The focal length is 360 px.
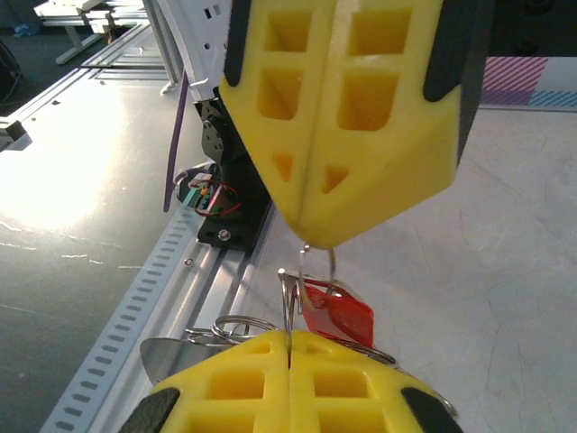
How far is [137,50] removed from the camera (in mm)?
857

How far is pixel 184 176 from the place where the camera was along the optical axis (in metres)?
0.494

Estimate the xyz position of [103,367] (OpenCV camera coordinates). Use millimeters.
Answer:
(-166, 138, 323)

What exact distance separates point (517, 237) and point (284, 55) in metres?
0.393

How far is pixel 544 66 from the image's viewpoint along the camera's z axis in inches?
21.98

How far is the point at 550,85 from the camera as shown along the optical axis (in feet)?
1.892

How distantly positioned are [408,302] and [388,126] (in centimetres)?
30.7

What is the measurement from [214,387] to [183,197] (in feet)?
1.391

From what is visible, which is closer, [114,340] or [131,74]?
[114,340]

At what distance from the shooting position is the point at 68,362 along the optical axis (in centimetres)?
33.0

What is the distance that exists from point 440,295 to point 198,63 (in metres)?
0.314

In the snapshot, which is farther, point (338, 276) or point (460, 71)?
point (338, 276)

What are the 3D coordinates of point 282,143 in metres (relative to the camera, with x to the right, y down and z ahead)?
(0.000, -0.015, 0.073)

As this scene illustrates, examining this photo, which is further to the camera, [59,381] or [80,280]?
[80,280]

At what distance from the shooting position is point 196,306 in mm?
357

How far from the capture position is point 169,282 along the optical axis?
38.0 cm

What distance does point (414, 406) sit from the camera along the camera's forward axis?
0.058m

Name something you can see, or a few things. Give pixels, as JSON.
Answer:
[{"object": "red key", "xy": [338, 316]}, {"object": "keyring", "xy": [312, 262]}]
